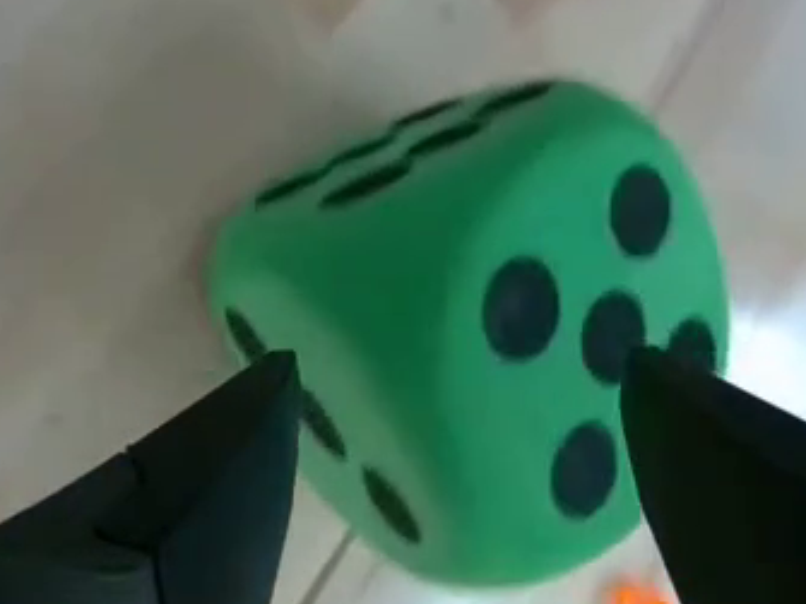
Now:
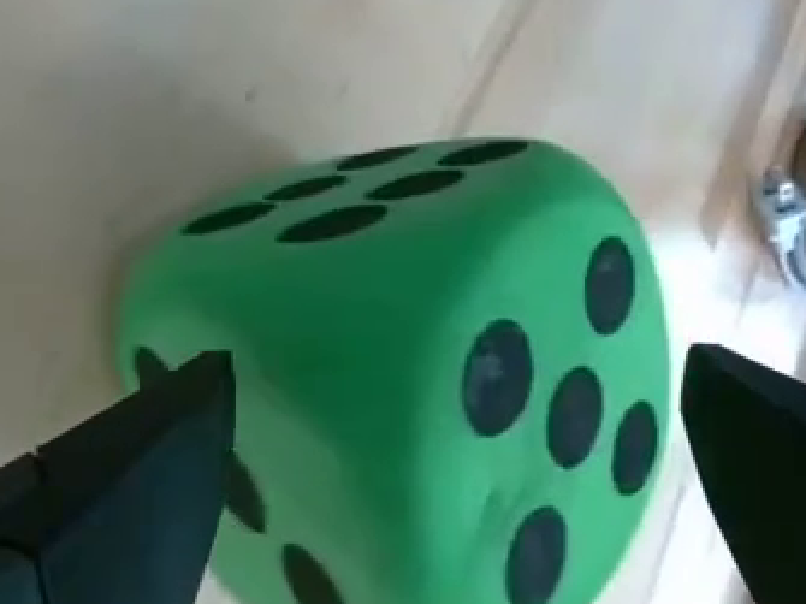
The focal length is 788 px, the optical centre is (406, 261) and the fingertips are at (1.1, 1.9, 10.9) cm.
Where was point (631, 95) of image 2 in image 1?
[786, 142]
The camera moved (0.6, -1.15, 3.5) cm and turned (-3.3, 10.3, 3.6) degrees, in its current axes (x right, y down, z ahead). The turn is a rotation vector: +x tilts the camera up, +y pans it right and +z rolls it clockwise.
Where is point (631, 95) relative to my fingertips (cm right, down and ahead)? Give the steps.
In image 1: (786, 142)
Lens distortion: small, but the parallax is too slight for a reliable depth
Depth by eye: about 29.3 cm
Right of the camera = (x - centre x) * depth / focal length = (631 - 406) * 29.3 / 788 = 8.4 cm
Down from the camera = (y - centre y) * depth / focal length = (95 - 261) * 29.3 / 788 = -6.2 cm
From the fingertips = (right, down, depth) - fingertips = (8.4, -6.2, 29.3) - (1.1, 1.9, 10.9) = (7.3, -8.1, 18.4) cm
If I closed now, would that point be between the fingertips? no
